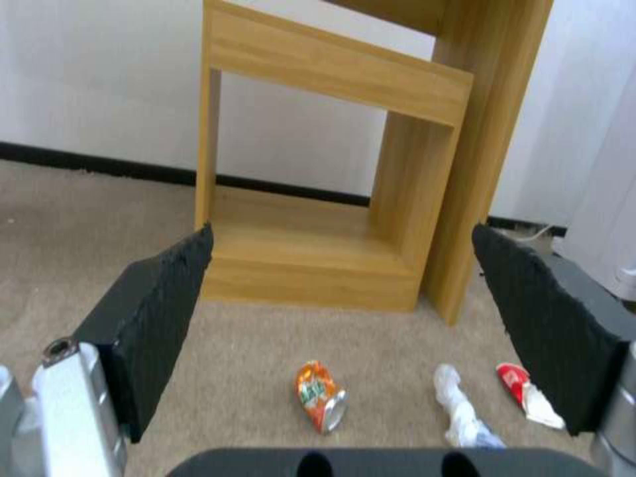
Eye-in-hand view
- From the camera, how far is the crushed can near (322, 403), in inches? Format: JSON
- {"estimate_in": 21.8}
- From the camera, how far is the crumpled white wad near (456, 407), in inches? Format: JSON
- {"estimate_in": 23.0}
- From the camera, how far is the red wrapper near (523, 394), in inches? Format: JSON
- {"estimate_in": 26.6}
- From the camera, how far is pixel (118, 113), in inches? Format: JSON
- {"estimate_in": 43.9}
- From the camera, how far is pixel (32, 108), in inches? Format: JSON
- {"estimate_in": 41.6}
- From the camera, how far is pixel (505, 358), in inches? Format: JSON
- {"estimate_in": 32.2}
